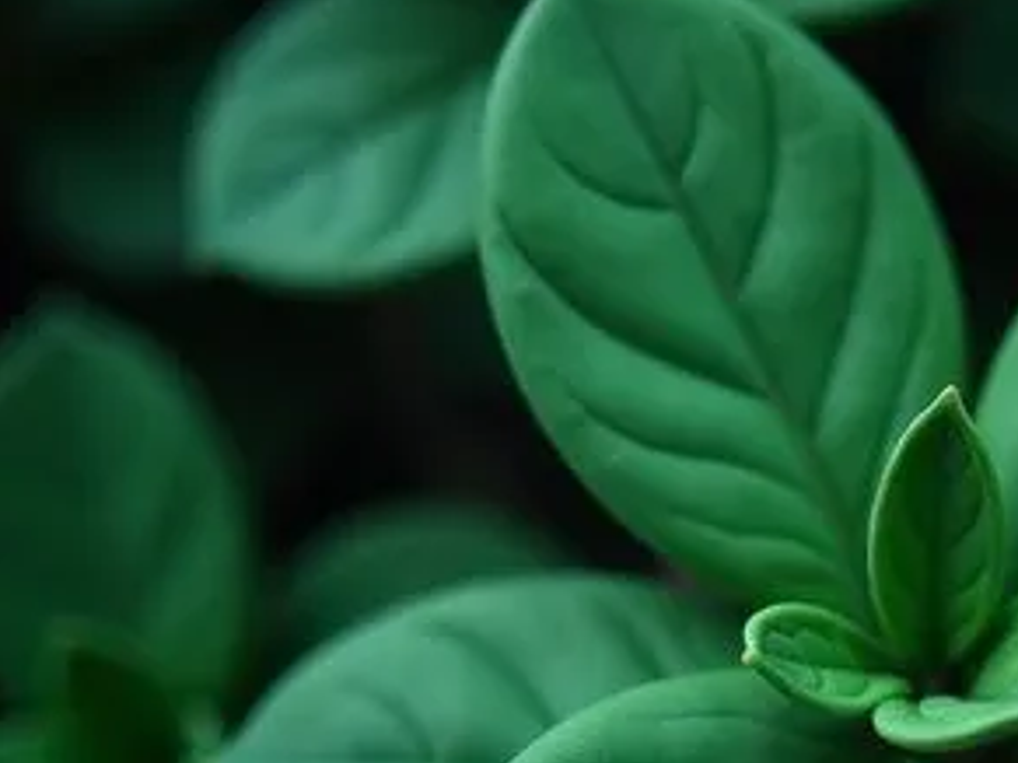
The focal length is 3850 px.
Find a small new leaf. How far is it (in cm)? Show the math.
Position in the image: (939, 540)
Opposite edges: (932, 666), (949, 390)
Span in the image = sqrt((949 - 932)^2 + (666 - 390)^2) = 277 px
Real span ≈ 1.7 cm
Depth = focal length * real span / span in the image = 3850 * 1.7 / 277 = 23.6 cm
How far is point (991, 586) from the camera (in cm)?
23.1
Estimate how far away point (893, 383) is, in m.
0.239
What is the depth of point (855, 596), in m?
0.239
